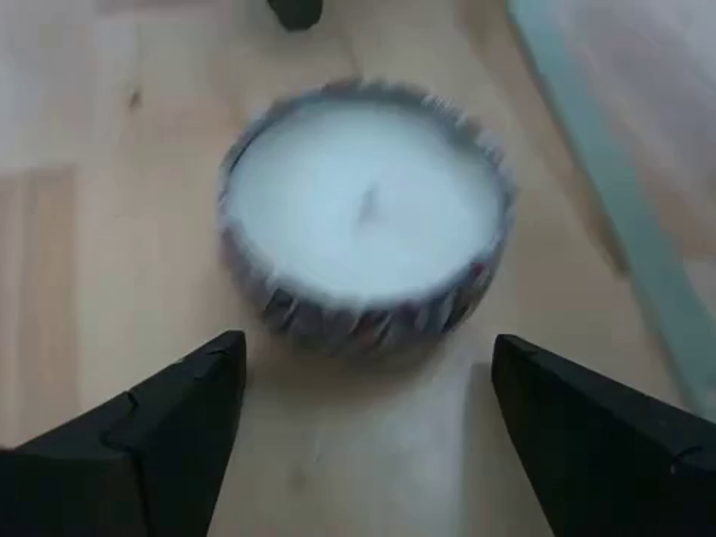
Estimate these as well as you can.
In this image, how far are the gripper's fingertips from the blue-and-white patterned round candle tin at <366, 188> (cm)? Just the number.
Answer: 3.7
